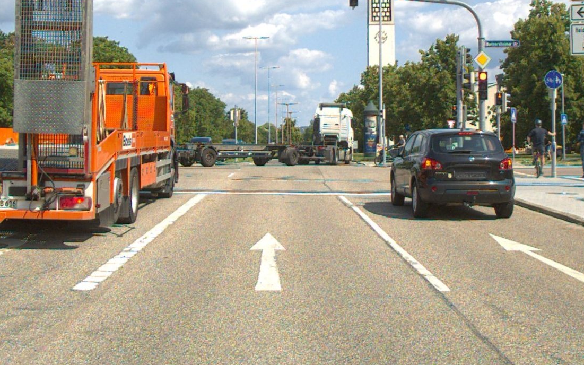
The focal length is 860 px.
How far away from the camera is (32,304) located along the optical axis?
7.68 meters

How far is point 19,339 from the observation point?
6411 millimetres

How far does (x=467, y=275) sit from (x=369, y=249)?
2.19 metres

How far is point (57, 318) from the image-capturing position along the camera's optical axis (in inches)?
280

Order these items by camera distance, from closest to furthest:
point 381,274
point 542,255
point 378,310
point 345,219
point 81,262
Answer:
1. point 378,310
2. point 381,274
3. point 81,262
4. point 542,255
5. point 345,219

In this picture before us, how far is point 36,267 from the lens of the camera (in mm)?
9723

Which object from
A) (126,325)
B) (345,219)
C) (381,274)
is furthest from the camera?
(345,219)

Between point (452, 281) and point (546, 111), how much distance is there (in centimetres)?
6970

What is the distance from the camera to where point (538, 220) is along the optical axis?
15.1 m

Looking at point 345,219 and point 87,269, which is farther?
point 345,219

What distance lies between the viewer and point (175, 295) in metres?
8.18

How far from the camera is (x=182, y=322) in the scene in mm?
7007

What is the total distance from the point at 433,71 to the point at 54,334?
67062 millimetres

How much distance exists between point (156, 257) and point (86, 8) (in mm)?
3109

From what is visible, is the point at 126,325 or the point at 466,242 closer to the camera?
the point at 126,325

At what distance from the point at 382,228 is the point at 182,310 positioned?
675 centimetres

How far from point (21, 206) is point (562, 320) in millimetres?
6983

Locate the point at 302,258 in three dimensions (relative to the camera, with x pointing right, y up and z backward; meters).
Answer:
(0.13, -0.88, -10.52)

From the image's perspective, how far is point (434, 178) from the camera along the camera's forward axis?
1504 cm

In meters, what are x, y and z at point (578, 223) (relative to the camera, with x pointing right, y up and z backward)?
(4.84, -0.66, -14.60)

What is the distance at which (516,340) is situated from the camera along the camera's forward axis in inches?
248

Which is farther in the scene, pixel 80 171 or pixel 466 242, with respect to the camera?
pixel 466 242

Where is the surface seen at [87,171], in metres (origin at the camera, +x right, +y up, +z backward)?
(-2.64, 0.13, -11.01)
